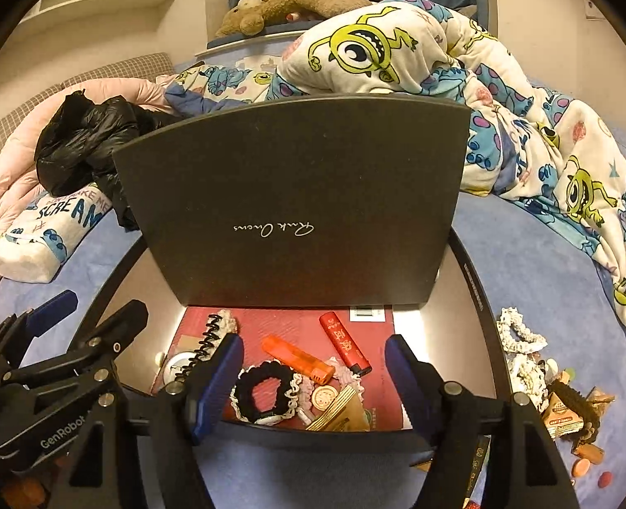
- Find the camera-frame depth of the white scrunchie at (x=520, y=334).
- Approximately 22.6 centimeters.
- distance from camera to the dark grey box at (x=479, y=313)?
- 14.9 centimeters, roughly.
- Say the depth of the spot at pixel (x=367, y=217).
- Its depth is about 20.3 centimeters.
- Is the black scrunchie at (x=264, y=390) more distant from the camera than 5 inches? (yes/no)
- yes
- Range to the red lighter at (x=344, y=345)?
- It's about 24.3 centimeters away.
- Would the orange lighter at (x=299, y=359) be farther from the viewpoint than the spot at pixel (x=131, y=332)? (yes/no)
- yes
